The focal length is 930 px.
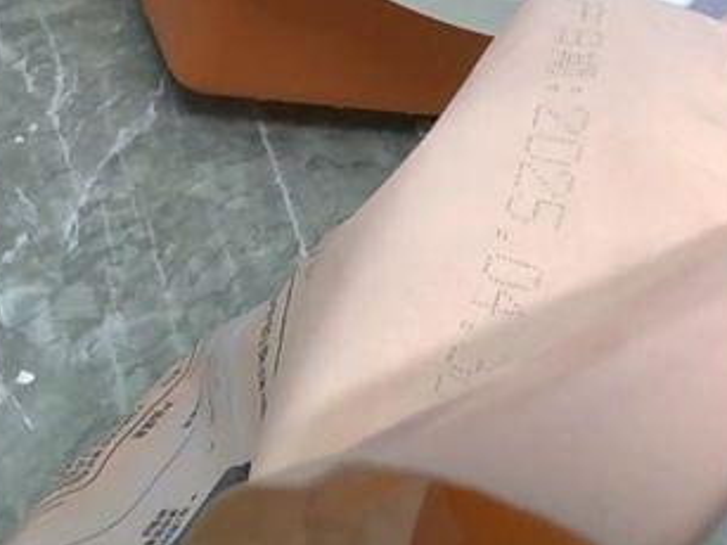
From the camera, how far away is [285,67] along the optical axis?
0.435m

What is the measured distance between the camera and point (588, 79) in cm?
15.1

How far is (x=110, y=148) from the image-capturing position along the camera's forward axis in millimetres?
428

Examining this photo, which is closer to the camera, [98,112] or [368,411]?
[368,411]

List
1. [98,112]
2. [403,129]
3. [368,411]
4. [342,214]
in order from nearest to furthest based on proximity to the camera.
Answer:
[368,411], [98,112], [342,214], [403,129]

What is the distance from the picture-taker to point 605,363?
8.5cm

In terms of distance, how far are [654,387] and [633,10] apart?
4.09 inches

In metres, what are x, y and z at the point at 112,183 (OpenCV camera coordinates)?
(-0.112, -0.039, 0.415)

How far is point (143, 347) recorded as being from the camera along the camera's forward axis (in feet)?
1.217

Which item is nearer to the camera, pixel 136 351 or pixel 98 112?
pixel 136 351

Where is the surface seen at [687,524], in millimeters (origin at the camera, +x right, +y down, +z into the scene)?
(27, 21, 76)

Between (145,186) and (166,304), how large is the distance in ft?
0.214

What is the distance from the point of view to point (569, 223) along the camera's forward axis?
0.128 meters

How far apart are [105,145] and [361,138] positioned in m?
0.147

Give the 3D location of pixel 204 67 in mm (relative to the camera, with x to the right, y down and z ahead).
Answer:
(-71, -91, 424)

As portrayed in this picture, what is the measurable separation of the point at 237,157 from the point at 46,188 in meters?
0.101

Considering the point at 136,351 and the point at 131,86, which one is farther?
the point at 131,86

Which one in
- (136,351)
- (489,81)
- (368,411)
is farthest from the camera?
(136,351)

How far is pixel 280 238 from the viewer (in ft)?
1.454

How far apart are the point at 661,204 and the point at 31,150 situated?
0.334 metres

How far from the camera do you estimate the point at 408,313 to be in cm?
11.5

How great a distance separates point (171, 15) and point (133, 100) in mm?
54

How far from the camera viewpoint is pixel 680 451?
0.079 m
